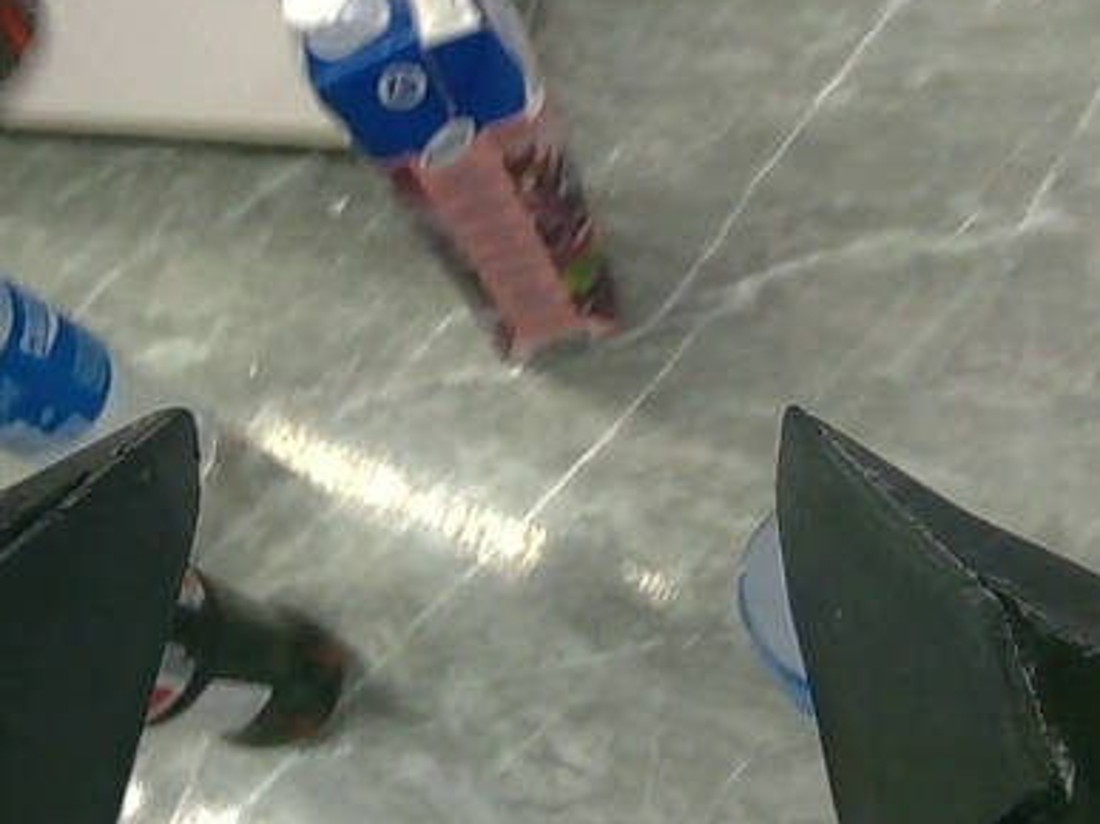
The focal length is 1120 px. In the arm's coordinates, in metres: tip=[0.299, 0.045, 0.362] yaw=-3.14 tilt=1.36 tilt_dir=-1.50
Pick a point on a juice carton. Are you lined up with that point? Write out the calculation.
Juice carton: pixel (473, 120)
Spot straight below the gripper: (762, 730)
Error right in the image ~ -0.064 m
Error up in the image ~ 0.180 m
Image right, in the arm's axes = (cos(yaw), sin(yaw)) = (cos(-3.14), sin(-3.14)) = (-1.000, -0.002)
Image up, in the arm's axes = (-sin(yaw), cos(yaw)) = (0.002, -1.000)
Move = error right * image right + error up * image up = -0.064 * (-1.000, -0.002) + 0.180 * (0.002, -1.000) = (0.064, -0.180) m
Goal = tip + move = (0.299, 0.045) + (0.064, -0.180) = (0.363, -0.135) m
Distance to move = sqrt(0.064**2 + (-0.180)**2) = 0.191 m
Lined up (within 0.02 m)? 0.191 >= 0.02, so no
